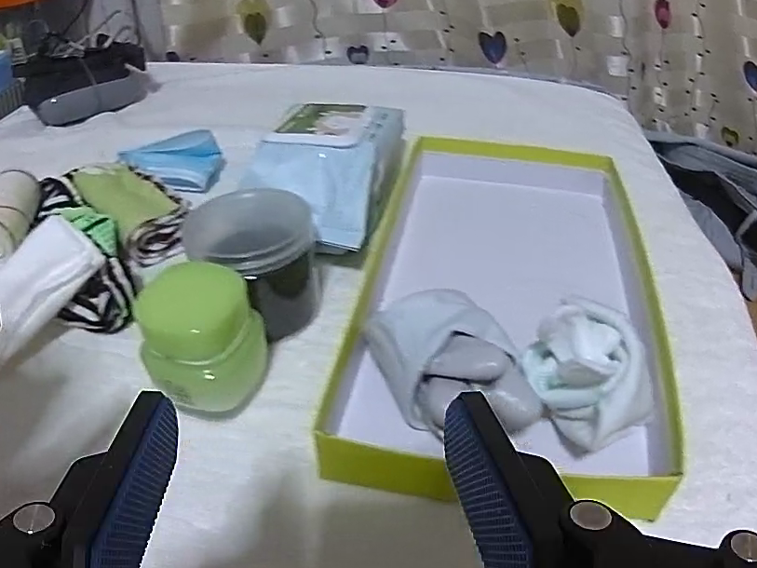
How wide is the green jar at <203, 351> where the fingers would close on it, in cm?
roughly 5.7 cm
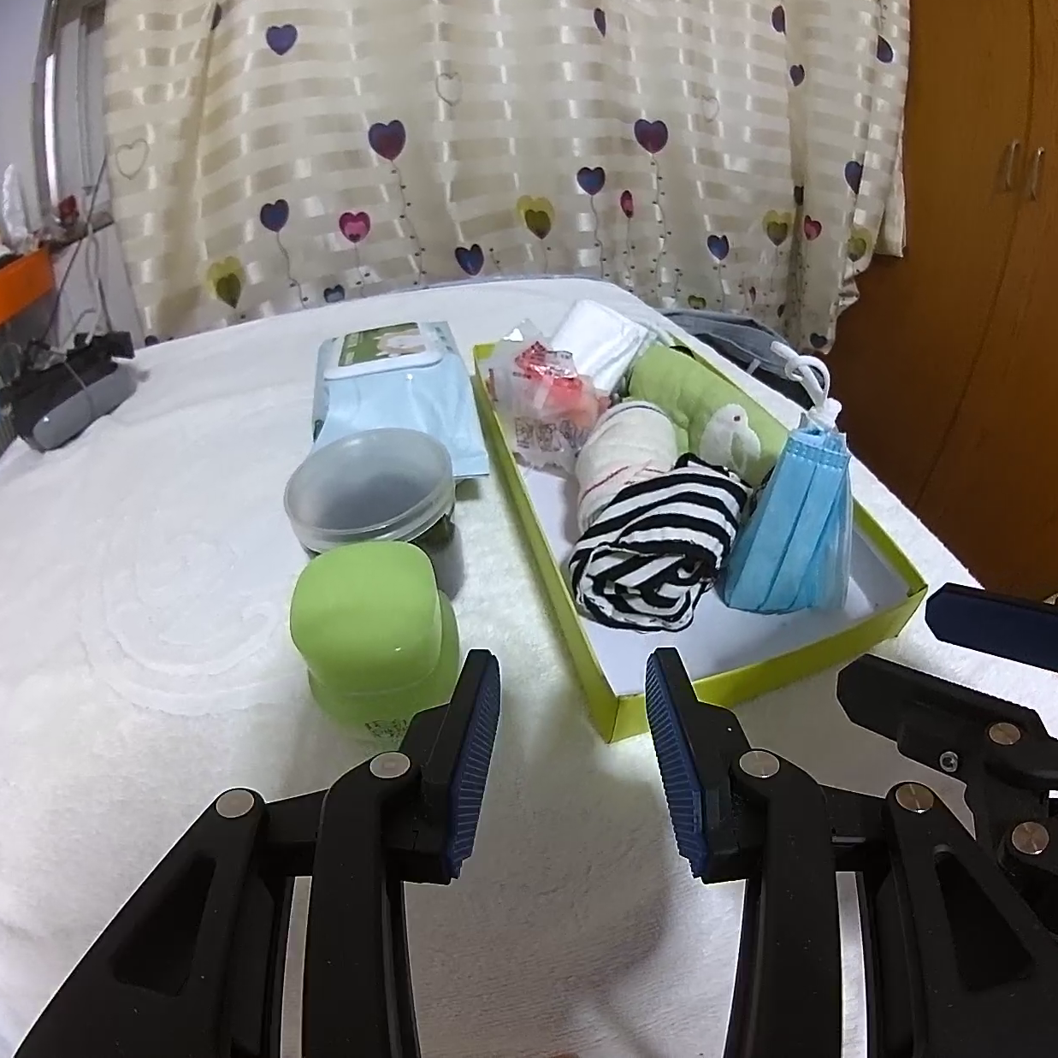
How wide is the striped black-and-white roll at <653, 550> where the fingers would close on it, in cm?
roughly 5.4 cm
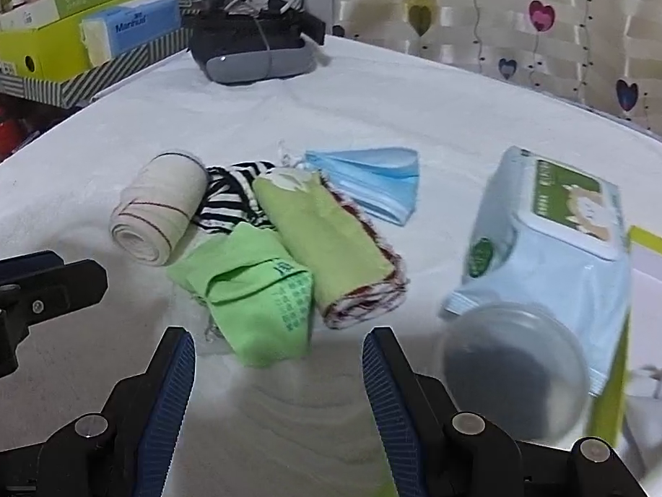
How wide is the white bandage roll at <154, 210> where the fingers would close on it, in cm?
roughly 4.6 cm
